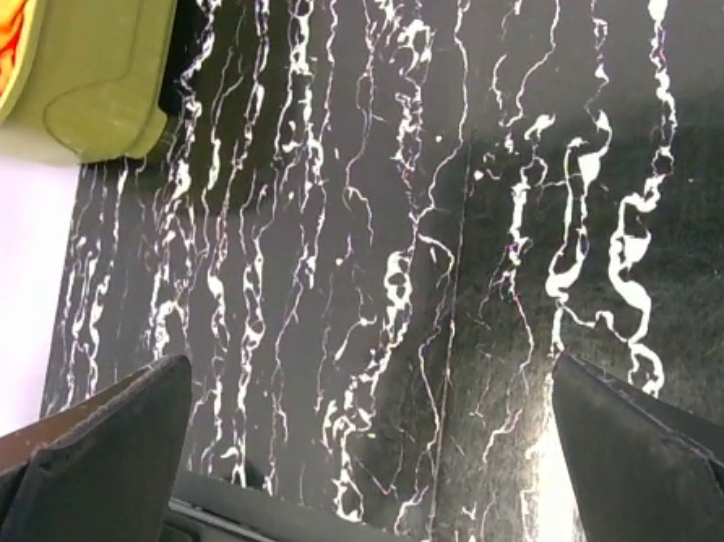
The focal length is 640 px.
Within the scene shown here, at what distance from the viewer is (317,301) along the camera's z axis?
0.528 meters

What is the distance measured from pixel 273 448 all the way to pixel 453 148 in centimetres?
28.4

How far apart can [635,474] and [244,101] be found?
23.50 inches

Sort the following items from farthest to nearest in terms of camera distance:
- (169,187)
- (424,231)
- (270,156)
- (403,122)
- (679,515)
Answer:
(169,187) → (270,156) → (403,122) → (424,231) → (679,515)

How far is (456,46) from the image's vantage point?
0.483m

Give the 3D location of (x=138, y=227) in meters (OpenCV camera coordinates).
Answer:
(-0.252, -0.048, 0.723)

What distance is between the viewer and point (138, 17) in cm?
68.4

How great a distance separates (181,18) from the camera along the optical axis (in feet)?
2.444

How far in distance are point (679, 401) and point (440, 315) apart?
0.542 ft

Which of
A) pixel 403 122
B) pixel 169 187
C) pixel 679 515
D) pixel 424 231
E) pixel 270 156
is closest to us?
pixel 679 515

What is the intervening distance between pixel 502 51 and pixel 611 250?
17.1 cm

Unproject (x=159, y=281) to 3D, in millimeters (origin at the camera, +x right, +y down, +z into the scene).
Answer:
(-214, 12, 679)

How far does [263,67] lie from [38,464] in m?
0.591

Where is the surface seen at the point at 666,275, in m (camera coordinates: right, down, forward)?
(0.174, 0.002, 0.358)

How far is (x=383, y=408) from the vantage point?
46.6 cm

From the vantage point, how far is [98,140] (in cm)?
69.1

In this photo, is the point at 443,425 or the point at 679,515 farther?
the point at 443,425

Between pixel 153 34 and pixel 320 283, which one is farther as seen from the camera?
pixel 153 34

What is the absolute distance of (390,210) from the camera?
0.495m

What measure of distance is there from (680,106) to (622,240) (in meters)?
0.085

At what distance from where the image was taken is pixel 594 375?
126mm

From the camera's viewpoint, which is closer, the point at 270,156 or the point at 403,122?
the point at 403,122

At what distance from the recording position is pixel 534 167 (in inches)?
16.66
